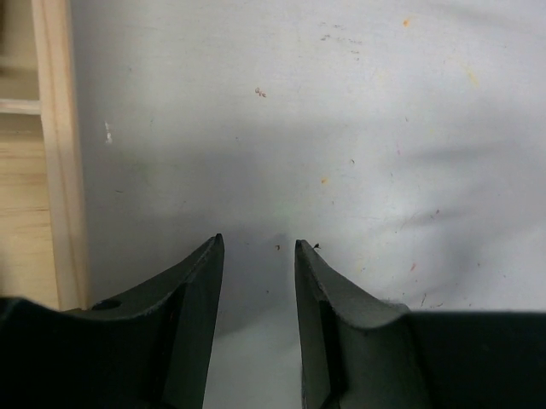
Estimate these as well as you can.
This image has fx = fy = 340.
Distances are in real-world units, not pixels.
The distance separating pixel [23, 83] and pixel [512, 175] is roughly 31.1 cm.
The distance from the camera to pixel [440, 303] comes out to 23.6 cm.
The scene depth at pixel [361, 127] is 18.5 cm.
Seen from the camera, pixel [446, 196] lies at a depth of 22.6 cm.
Of pixel [37, 154] and pixel [422, 226], the one with the larger depth is pixel [422, 226].
